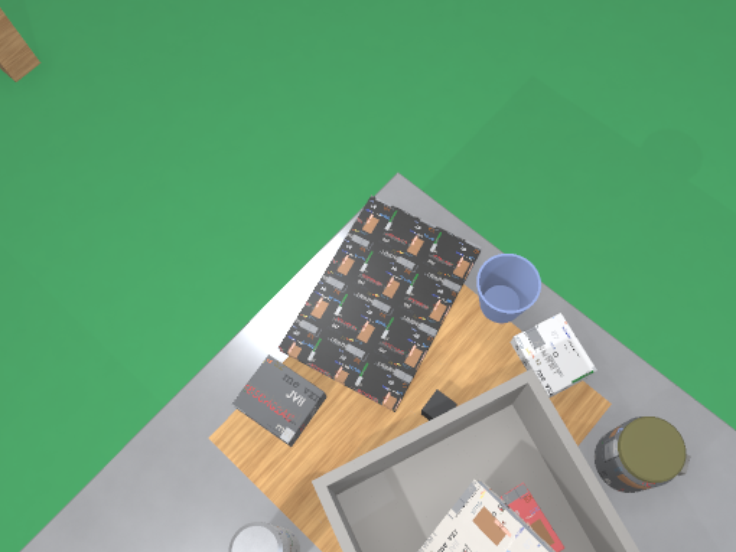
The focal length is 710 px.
Prompt: Give me the range from the camera to the spot at pixel 407,348.
Response: 884 millimeters

Prompt: How far away from the viewer does the jar near 640,454 sit?
Response: 733 millimeters

Prompt: So how far away from us is the box near 553,355 in this picture?
Response: 856 millimeters

Prompt: How far back from the lens is the spot at pixel 205,477?
Response: 850 millimeters

Prompt: Nearer to camera: the can near 263,551, or the spot at pixel 433,322?
Response: the can near 263,551

Prompt: Judging from the image, how far is the spot at pixel 524,518 from the can near 263,551?
Response: 277 millimeters

